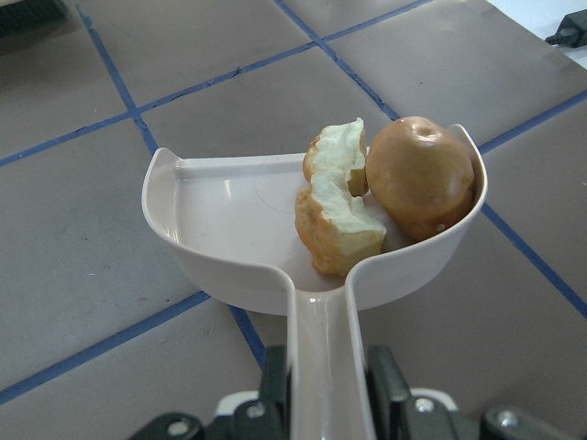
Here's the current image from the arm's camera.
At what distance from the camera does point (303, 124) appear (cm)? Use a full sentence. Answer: The camera is separated from point (303, 124) by 48.2cm.
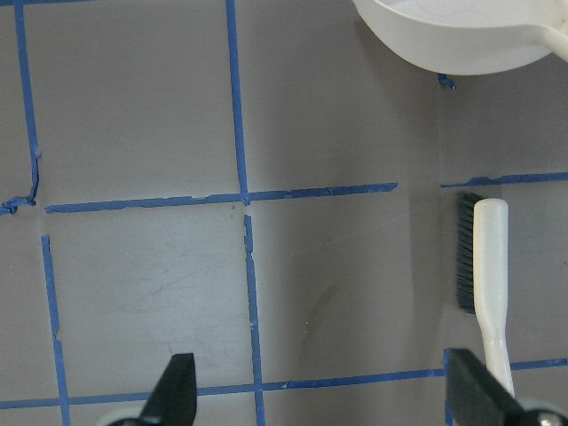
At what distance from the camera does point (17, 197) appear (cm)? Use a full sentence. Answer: The camera is separated from point (17, 197) by 48.2cm.
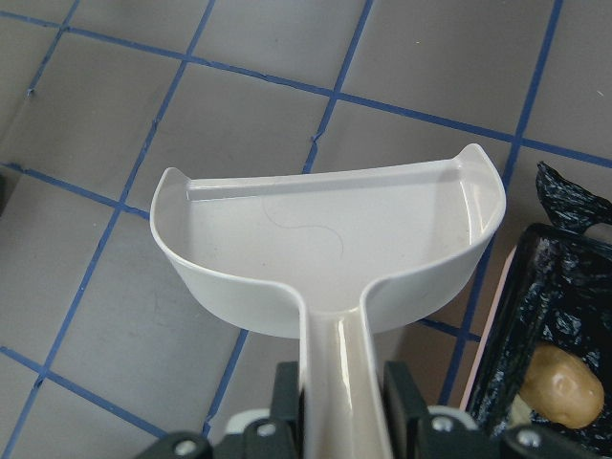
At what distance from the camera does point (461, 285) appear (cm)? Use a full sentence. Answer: The camera is separated from point (461, 285) by 21.6cm.
